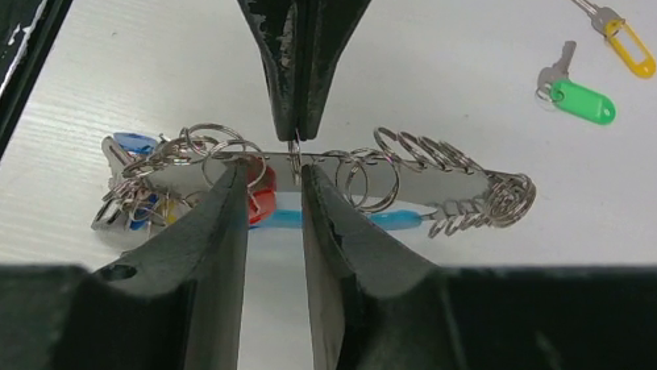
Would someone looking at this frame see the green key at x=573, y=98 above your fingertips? Yes.
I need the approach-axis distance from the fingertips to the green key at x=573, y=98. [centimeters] About 14.7 cm.
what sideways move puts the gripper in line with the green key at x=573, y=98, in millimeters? Right 202 mm.
